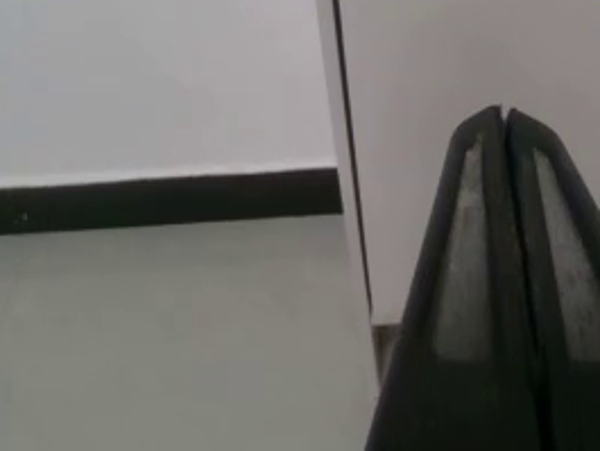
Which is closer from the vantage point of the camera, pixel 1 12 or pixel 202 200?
pixel 1 12

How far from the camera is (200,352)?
0.912m

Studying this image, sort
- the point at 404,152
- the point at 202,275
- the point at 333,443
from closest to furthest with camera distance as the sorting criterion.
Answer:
the point at 404,152
the point at 333,443
the point at 202,275

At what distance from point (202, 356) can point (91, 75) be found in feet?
1.134

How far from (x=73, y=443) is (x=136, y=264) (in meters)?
0.233

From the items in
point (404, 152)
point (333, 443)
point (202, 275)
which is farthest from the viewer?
point (202, 275)

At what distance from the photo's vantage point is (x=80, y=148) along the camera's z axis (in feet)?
3.176

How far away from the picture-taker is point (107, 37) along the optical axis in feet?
2.791

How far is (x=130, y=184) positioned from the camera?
0.995 m

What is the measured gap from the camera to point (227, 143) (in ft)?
3.123

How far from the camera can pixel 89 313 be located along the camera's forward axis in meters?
0.971

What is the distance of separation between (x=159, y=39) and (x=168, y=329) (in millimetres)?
340

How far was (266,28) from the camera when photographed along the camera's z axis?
2.718ft

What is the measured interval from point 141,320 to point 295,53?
0.372 meters

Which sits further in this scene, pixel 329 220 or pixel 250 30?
pixel 329 220

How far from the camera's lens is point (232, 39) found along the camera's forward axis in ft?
2.761

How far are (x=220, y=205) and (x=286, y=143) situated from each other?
0.424 feet

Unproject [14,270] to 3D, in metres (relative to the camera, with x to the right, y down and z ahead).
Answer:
(-0.354, 0.054, 1.033)

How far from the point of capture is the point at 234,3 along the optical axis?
2.650ft

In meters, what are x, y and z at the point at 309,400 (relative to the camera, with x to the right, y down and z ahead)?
(0.013, 0.191, 0.847)

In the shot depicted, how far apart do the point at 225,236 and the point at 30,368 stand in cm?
26.7

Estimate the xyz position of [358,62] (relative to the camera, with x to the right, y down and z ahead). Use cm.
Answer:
(3.8, -10.6, 47.7)
